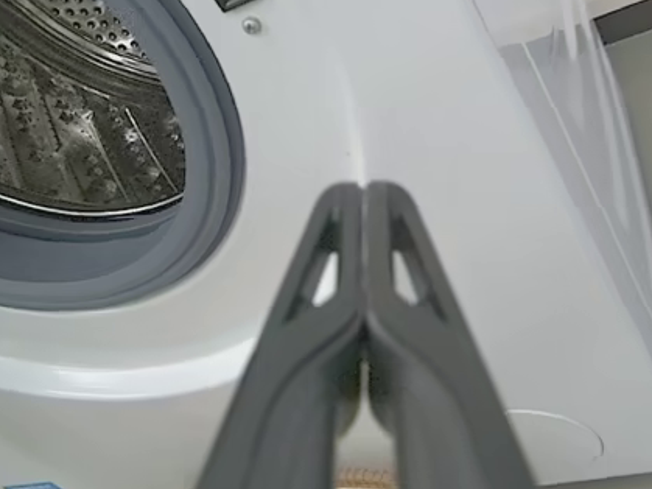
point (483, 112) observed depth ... 0.35 m.
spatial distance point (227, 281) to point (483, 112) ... 0.22 m.
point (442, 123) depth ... 0.36 m.
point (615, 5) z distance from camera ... 0.91 m.
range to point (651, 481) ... 0.59 m.
